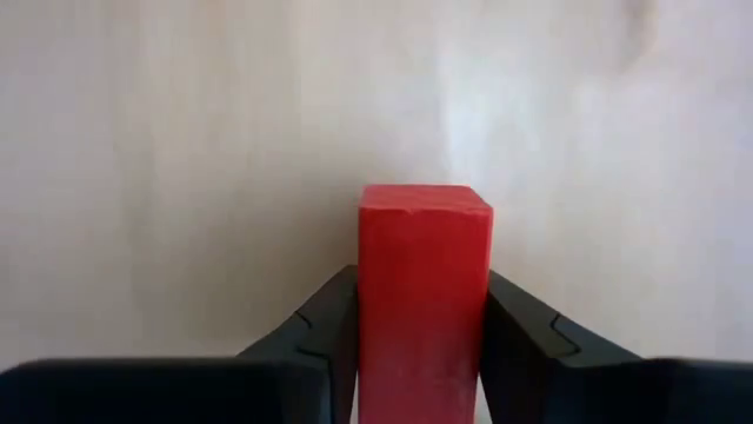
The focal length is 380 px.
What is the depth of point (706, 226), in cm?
13.2
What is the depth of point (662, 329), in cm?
13.1
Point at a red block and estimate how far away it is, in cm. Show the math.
Pixel: (425, 223)
Edges: (359, 303), (483, 305)
Apparent span = sqrt((483 - 359)^2 + (305 - 303)^2) = 124 px
True span: about 2.7 cm
Distance from the camera = focal length * true span / apparent span = 380 * 2.7 / 124 = 8.3 cm
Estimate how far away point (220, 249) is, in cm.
12.3
